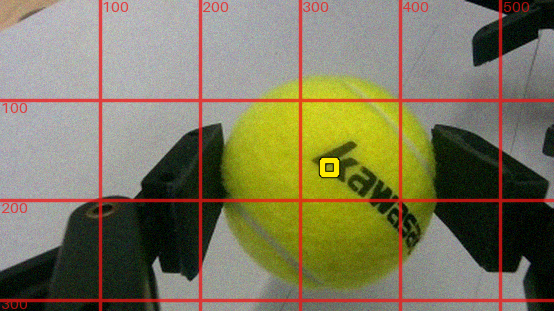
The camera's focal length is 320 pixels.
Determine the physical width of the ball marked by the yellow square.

~2.1 inches.

